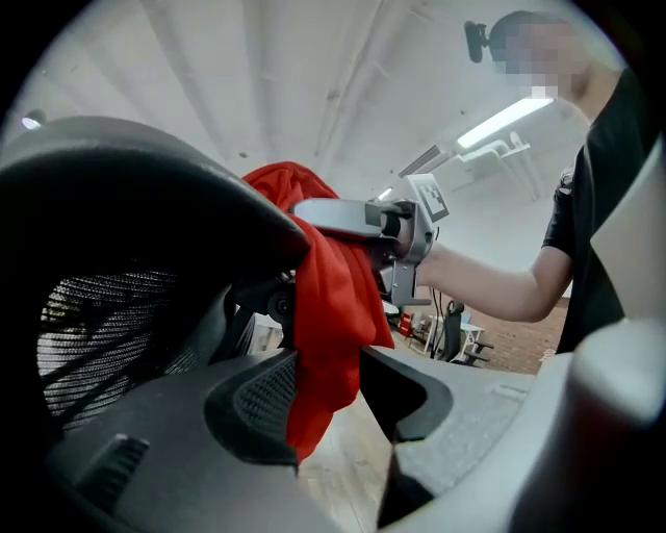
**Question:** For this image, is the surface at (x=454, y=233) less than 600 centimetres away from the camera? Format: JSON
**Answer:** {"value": true}

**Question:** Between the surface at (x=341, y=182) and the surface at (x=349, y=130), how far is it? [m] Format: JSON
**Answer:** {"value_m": 1.583}

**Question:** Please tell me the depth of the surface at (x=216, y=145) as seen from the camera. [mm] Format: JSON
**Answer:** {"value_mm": 2738}

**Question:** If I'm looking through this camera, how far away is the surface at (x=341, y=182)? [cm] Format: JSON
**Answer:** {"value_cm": 369.5}

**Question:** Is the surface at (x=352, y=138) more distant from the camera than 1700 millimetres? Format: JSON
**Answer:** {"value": true}

